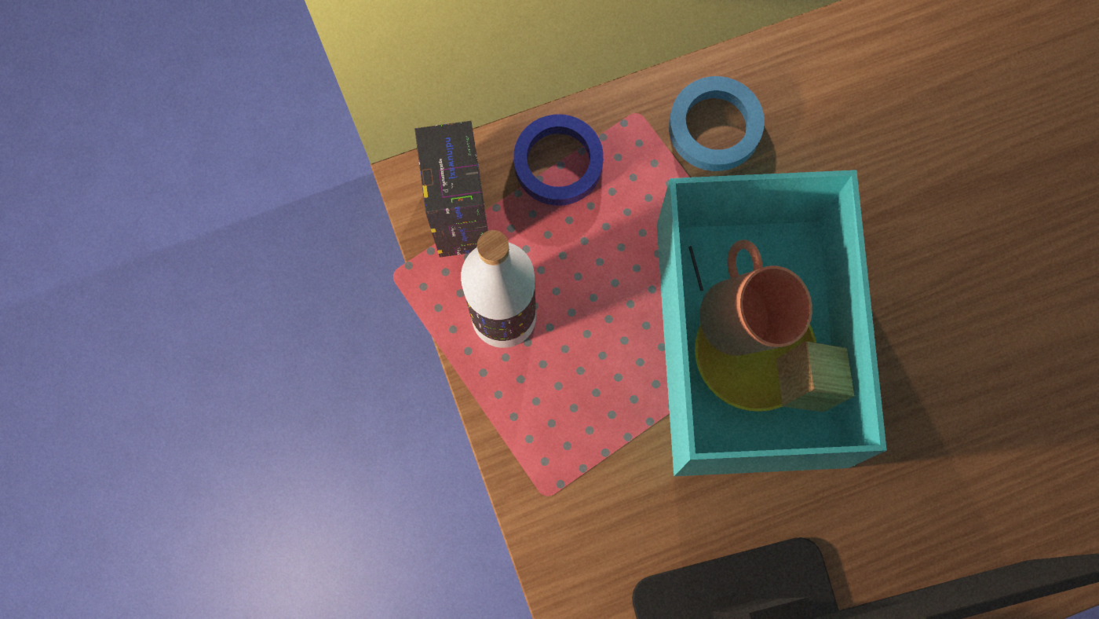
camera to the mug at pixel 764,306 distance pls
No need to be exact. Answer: Approximately 1.4 m
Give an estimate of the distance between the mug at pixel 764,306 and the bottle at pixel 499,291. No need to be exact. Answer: Approximately 0.3 m
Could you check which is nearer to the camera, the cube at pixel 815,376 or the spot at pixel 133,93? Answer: The cube at pixel 815,376
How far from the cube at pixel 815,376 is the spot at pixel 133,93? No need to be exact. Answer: Approximately 1.6 m
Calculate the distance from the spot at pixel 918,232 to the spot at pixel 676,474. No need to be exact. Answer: Approximately 0.4 m
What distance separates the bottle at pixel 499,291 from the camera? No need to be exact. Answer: Approximately 1.3 m
